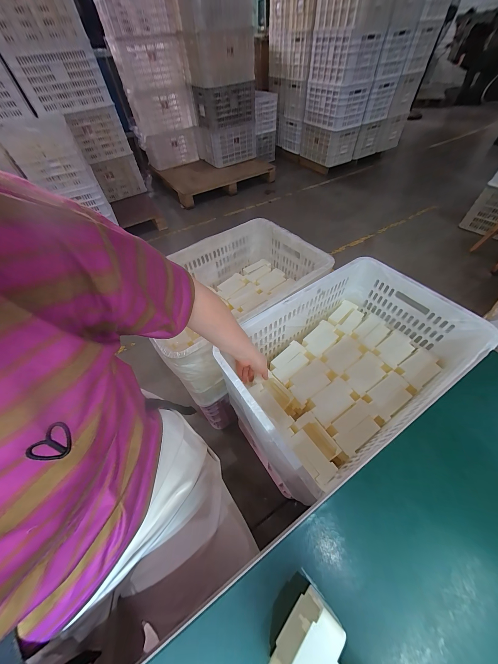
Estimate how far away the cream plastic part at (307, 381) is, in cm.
60.2
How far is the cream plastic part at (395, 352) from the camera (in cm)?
64.3
